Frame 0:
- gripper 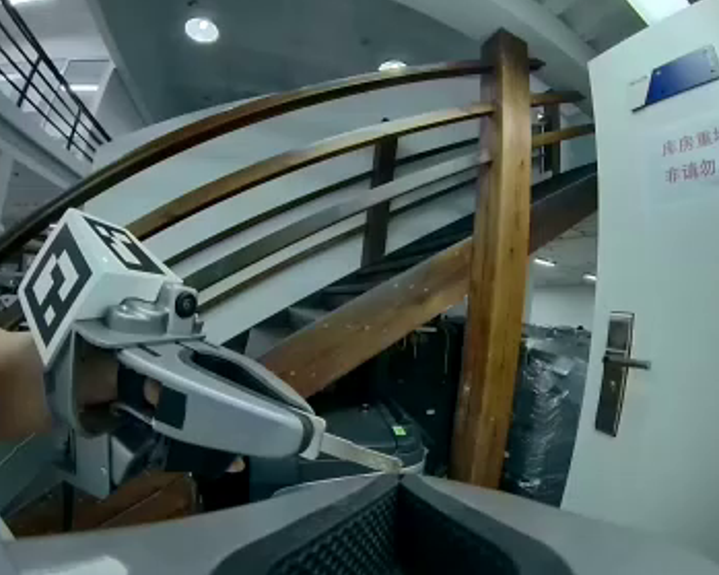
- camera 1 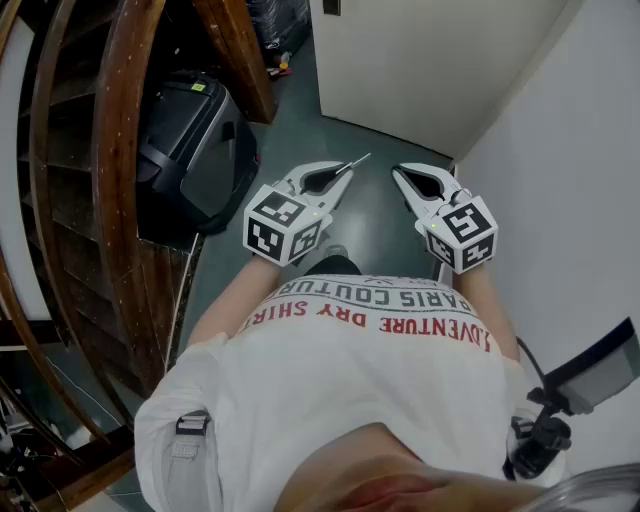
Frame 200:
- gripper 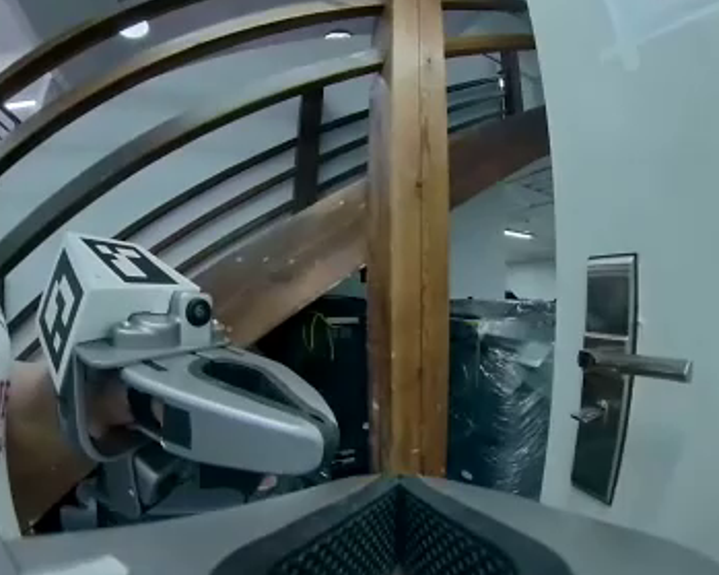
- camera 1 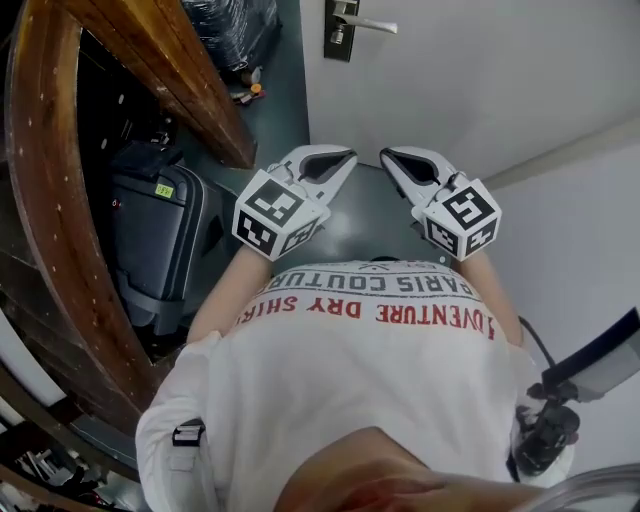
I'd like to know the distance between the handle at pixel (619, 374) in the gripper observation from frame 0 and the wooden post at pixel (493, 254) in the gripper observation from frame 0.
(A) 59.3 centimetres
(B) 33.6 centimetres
(A)

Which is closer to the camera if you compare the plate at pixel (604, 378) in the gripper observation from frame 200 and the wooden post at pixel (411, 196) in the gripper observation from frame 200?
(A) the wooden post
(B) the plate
(B)

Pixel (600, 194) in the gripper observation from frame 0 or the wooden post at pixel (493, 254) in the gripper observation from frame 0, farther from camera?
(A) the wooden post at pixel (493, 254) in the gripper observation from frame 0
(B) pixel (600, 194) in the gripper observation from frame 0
(A)

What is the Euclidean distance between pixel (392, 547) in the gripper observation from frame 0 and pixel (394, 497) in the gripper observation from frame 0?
1.8 centimetres

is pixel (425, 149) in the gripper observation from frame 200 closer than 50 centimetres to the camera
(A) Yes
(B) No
(B)

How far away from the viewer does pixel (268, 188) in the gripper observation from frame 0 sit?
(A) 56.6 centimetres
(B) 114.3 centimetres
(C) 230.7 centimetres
(C)

